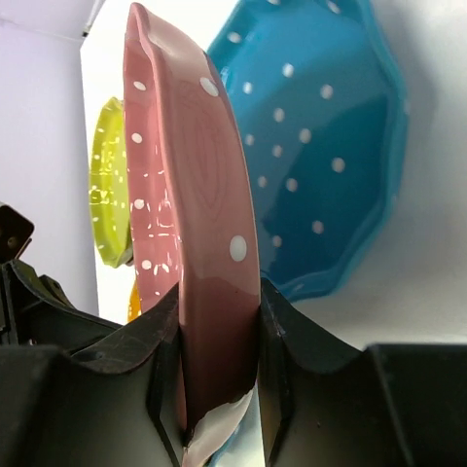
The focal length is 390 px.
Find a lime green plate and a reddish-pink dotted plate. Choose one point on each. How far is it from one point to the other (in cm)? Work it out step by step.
Lime green plate: at (108, 201), depth ≈ 50.2 cm
Reddish-pink dotted plate: at (193, 221), depth ≈ 9.9 cm
Difference across the image ≈ 14.7 cm
Depth difference = 50.2 - 9.9 = 40.3 cm
Total distance = sqrt(difference across the image^2 + depth difference^2) = sqrt(14.7^2 + 40.3^2) = 42.9 cm
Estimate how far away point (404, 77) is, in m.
0.178
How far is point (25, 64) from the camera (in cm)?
66.6
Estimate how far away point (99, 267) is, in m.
0.648
